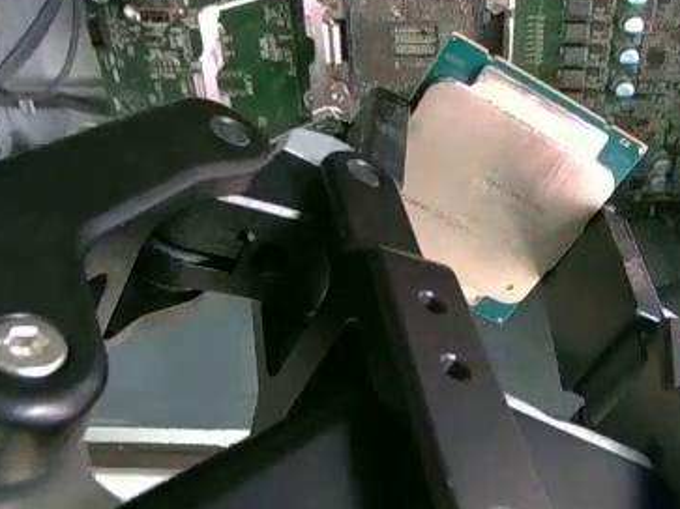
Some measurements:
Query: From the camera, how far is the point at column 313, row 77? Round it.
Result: 32 cm
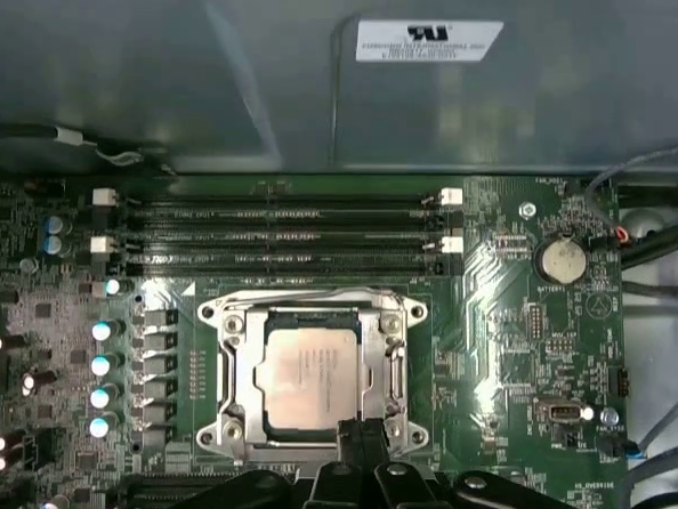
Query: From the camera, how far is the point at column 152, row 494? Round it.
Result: 19 cm
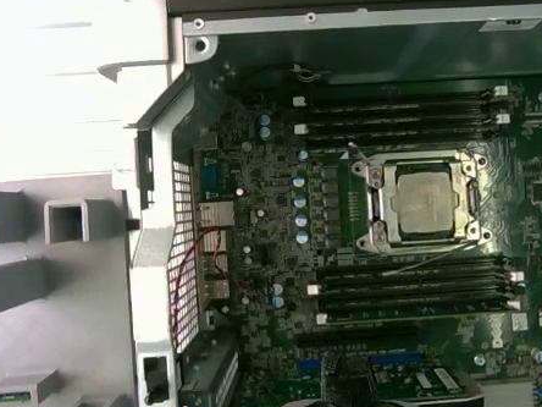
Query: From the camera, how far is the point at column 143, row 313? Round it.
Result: 22 cm
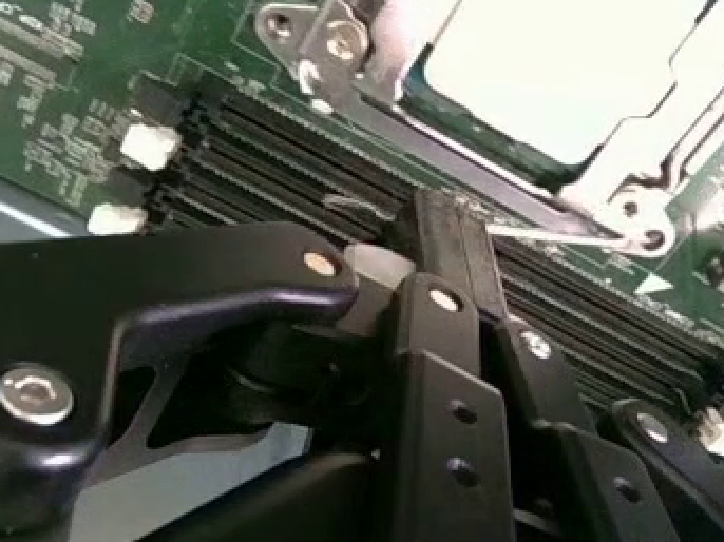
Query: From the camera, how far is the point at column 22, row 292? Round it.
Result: 8 cm
